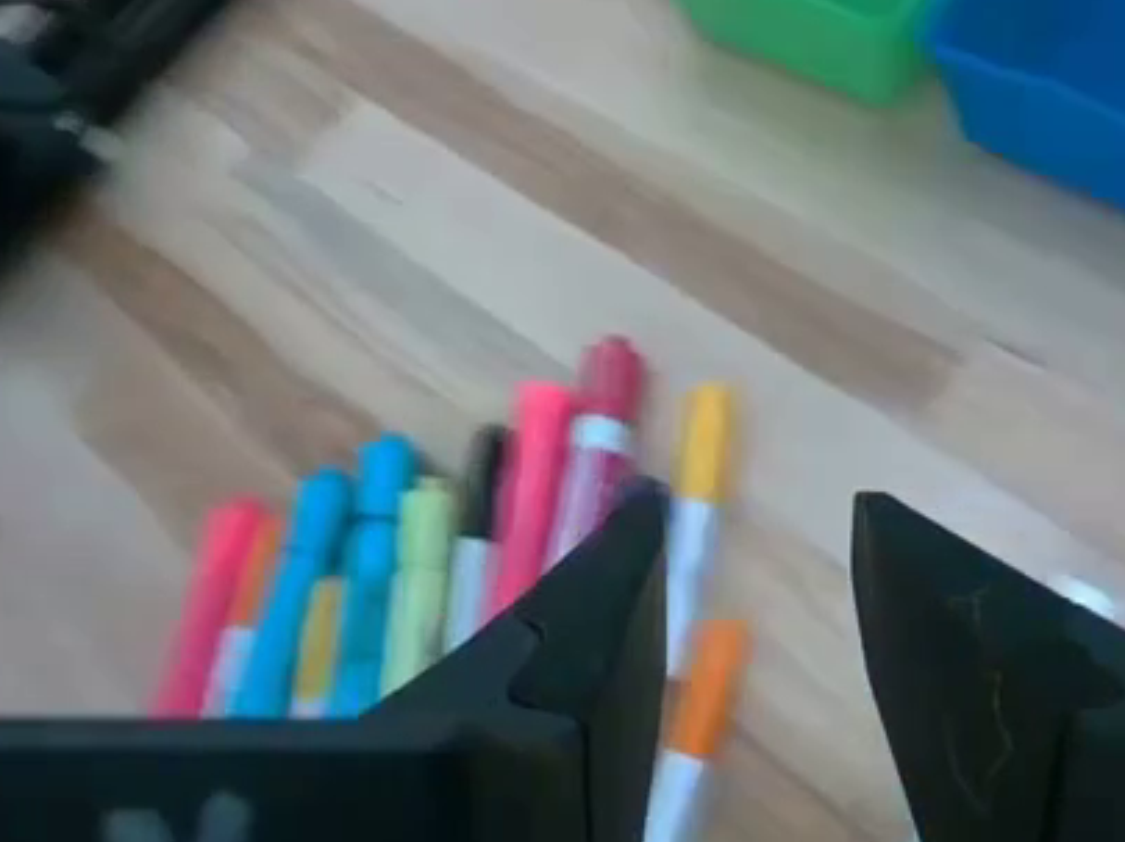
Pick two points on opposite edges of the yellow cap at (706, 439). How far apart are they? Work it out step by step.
Physical size ≈ 3.6 cm
Endpoints: (700, 499), (712, 383)
Size in the image = √((712 - 700)² + (499 - 383)²) = 117 px
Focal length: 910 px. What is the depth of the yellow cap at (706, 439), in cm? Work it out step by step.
Distance from the camera = focal length · physical size / size in the image = 910 · 3.6 / 117 = 28.0 cm
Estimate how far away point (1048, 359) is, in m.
0.270
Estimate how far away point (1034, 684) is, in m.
0.062
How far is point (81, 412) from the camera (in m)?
0.353
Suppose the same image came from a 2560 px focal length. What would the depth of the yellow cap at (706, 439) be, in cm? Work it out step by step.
Distance from the camera = focal length · physical size / size in the image = 2560 · 3.6 / 117 = 78.8 cm
